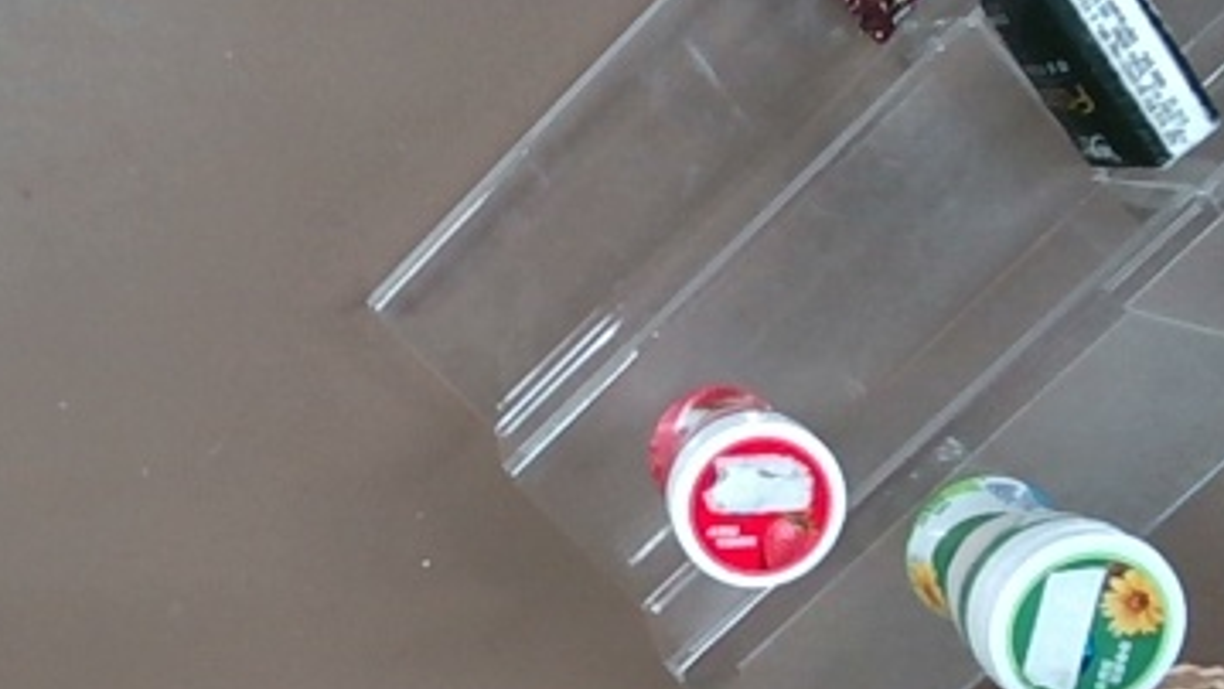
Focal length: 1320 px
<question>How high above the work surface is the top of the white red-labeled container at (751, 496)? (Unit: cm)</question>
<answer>Measured up from the work surface, the highest point of the white red-labeled container at (751, 496) is at 17.4 centimeters.</answer>
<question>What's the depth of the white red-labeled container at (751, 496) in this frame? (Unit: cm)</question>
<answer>The white red-labeled container at (751, 496) sits 41.1 centimeters from the camera.</answer>
